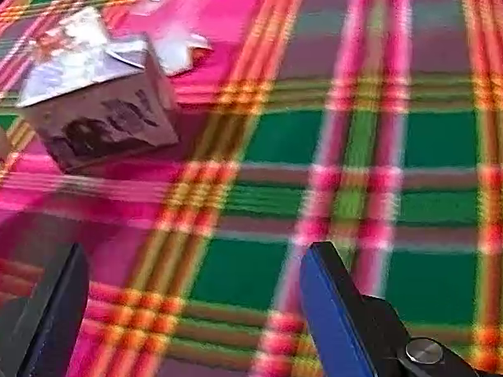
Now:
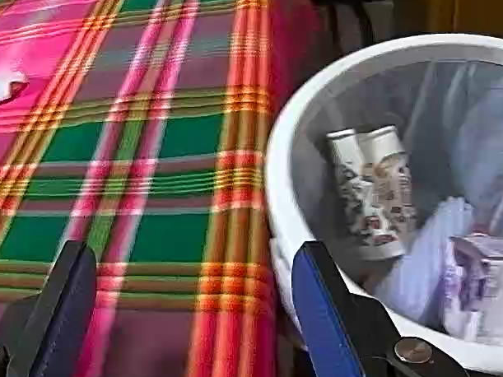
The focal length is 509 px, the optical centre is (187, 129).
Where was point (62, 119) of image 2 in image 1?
[265, 102]
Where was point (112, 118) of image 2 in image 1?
[333, 106]
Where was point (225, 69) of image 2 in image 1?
[465, 49]
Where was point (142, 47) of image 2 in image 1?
[352, 11]
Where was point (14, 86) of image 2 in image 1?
[194, 53]
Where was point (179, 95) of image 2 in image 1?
[416, 79]
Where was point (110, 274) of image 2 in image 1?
hidden
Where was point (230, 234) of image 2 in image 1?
out of view
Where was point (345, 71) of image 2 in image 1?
out of view
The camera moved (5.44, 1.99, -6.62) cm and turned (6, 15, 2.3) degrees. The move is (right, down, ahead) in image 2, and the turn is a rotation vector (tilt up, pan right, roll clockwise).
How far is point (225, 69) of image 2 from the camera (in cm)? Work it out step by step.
Match in image 1: (465, 49)
Lens distortion: too large to triangulate
Depth by eye ≈ 34.0 cm
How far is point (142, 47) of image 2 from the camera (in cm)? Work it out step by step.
Match in image 1: (352, 11)
Lens distortion: too large to triangulate
Depth by eye ≈ 39.0 cm
